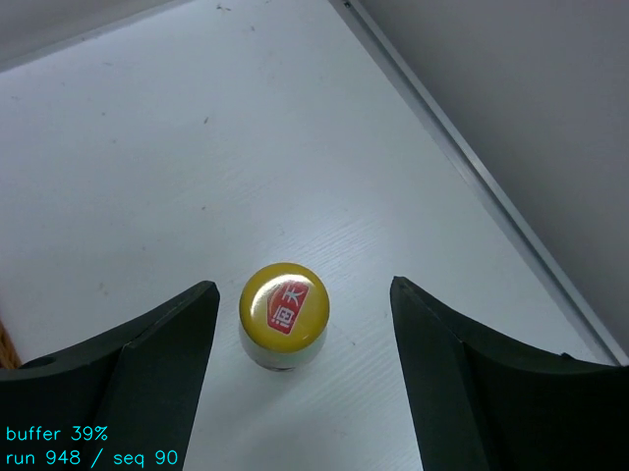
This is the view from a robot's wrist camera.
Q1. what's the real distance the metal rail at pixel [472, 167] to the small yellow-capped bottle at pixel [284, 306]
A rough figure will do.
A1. 320 mm

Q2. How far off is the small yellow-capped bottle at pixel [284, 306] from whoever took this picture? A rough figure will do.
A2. 139 mm

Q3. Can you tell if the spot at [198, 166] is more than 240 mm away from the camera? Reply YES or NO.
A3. YES

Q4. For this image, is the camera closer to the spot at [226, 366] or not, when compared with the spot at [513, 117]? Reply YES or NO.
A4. YES

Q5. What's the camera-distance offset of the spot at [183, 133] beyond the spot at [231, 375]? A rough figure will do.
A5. 58 mm

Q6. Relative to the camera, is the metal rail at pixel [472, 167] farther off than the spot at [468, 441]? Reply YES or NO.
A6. YES

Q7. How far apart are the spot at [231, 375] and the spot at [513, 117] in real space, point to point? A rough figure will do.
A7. 344 mm

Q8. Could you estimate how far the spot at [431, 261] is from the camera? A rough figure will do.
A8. 350 mm

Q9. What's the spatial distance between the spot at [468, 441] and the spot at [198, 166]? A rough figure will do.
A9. 332 mm

